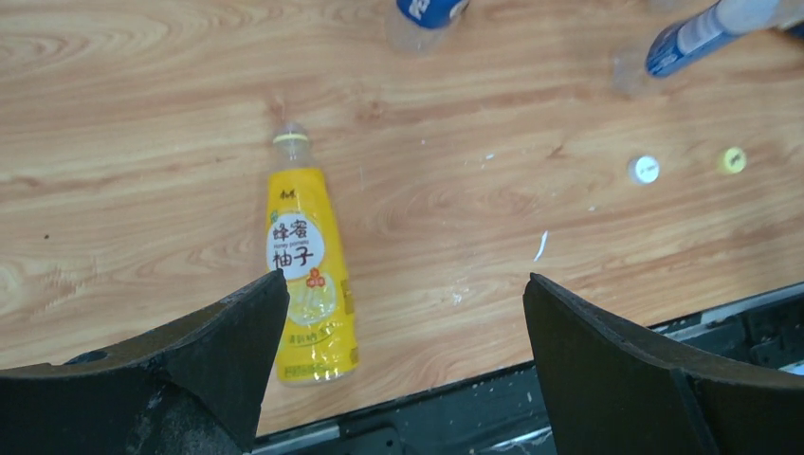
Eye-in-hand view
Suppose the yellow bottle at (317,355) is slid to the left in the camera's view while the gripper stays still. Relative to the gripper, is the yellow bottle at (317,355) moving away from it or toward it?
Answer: away from it
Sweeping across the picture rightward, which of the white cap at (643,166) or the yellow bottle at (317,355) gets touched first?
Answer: the yellow bottle
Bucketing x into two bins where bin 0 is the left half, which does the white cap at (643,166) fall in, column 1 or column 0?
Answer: column 1
